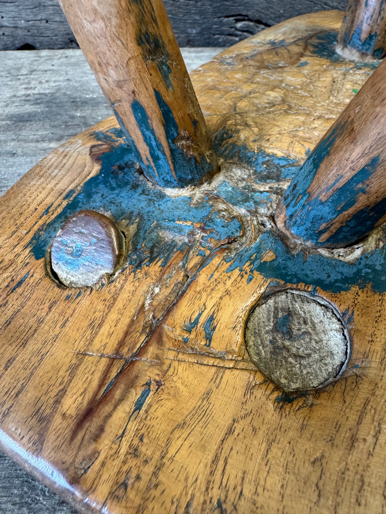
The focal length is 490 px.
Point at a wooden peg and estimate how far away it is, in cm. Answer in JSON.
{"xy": [85, 250], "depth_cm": 17.4}
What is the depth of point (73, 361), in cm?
16.0
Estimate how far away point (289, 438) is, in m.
0.14
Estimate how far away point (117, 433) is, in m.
0.15
